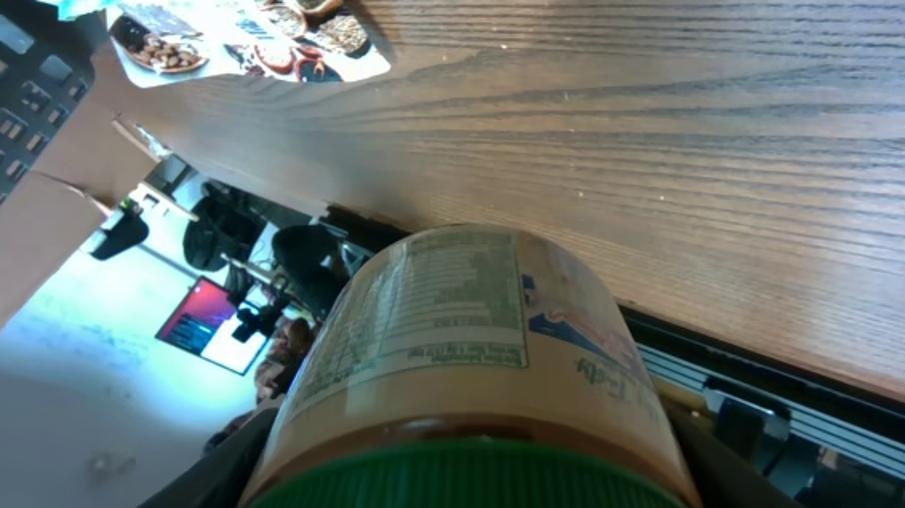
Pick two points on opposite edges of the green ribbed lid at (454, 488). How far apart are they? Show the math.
Physical size ≈ 4.7 cm
Opposite edges: (275, 488), (657, 488)
Size in pixels = 657 − 275 = 382 px
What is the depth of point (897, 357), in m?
0.21
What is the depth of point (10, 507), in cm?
339.7
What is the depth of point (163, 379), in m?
3.85
